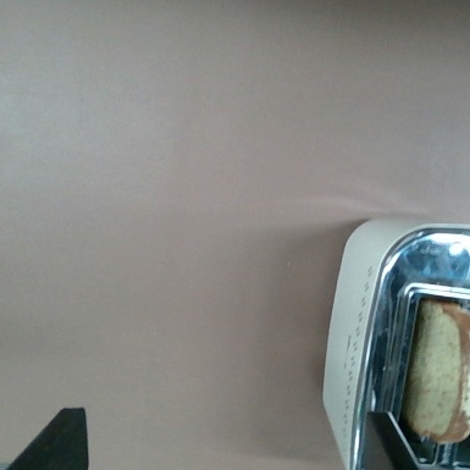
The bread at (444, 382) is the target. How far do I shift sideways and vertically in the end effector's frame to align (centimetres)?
The gripper should go 14.7 cm to the right and 5.9 cm down.
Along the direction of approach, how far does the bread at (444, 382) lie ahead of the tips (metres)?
Roughly 0.175 m ahead of the tips.
